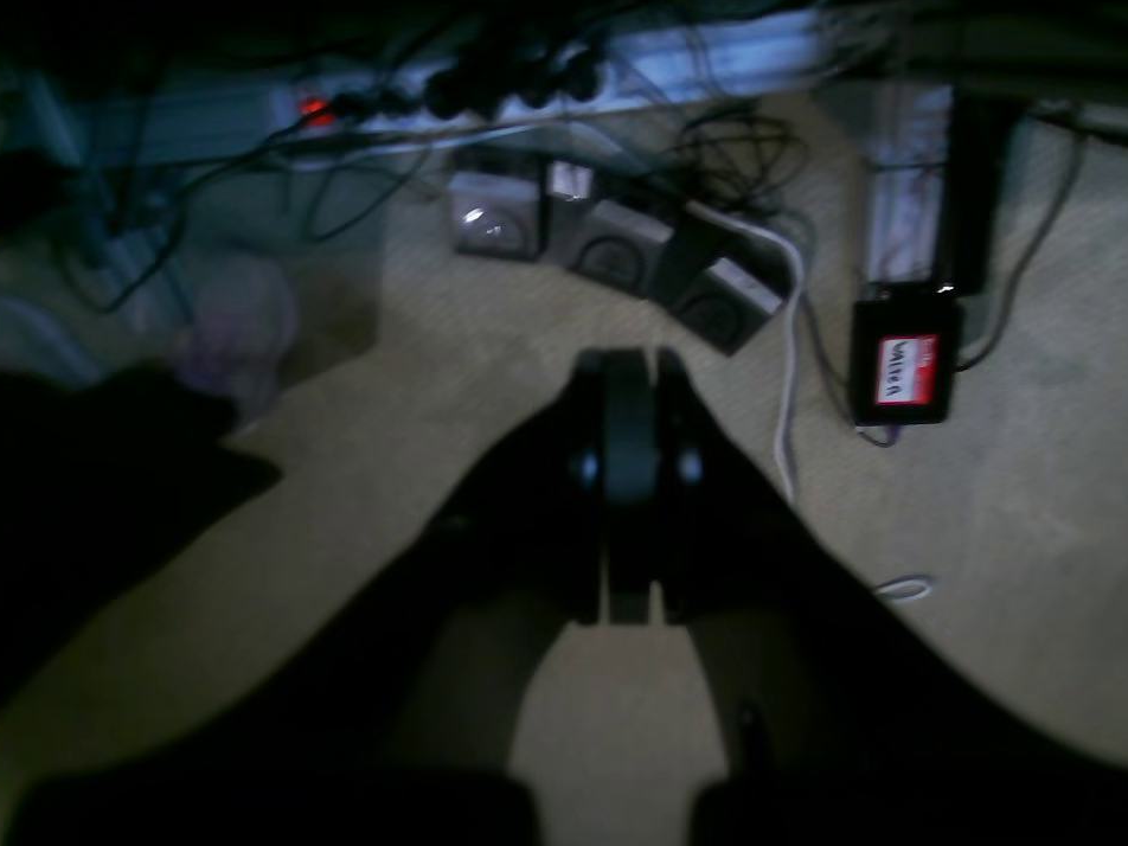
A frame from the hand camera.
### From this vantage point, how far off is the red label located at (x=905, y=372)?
70.8 cm

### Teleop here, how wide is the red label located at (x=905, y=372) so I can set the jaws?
6.4 cm

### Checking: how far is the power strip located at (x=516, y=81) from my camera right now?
58.6 cm

